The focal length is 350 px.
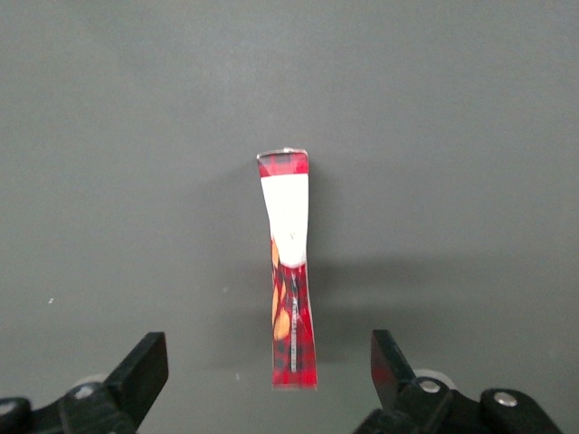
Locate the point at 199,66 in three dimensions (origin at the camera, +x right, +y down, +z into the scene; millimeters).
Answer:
(-96, -162, 363)

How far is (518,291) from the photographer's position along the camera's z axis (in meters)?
0.396

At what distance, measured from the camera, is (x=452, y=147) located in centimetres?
37.0

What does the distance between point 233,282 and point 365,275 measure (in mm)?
150

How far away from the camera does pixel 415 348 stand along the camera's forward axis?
1.353 ft

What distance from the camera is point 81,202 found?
393mm

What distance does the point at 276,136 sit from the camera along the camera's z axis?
37.4 centimetres

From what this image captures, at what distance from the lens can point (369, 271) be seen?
397mm

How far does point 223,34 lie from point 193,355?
1.191ft

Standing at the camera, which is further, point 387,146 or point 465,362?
point 465,362

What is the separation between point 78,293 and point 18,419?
367mm

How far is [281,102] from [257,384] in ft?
1.086

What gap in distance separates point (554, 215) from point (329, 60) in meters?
0.295

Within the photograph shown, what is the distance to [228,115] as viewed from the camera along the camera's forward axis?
1.219ft

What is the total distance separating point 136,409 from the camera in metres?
0.121

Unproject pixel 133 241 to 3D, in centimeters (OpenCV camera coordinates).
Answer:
(-18.1, 2.3, 39.9)

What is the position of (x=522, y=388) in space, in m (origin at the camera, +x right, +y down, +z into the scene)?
(0.276, 0.200, 0.418)

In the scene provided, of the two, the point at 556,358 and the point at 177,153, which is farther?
the point at 556,358

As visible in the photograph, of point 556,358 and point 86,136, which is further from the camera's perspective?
point 556,358

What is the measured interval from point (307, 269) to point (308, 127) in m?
0.157

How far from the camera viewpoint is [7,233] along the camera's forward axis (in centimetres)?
40.1
